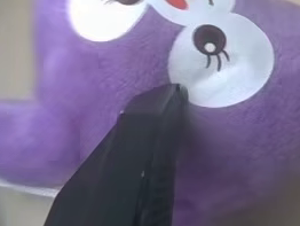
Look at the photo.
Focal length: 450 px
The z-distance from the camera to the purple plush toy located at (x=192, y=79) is 0.108 meters.
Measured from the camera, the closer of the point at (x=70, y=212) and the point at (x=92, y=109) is the point at (x=70, y=212).
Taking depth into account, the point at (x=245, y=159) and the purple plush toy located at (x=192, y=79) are 0.023 meters apart.
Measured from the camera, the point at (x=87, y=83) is 0.117 meters away.
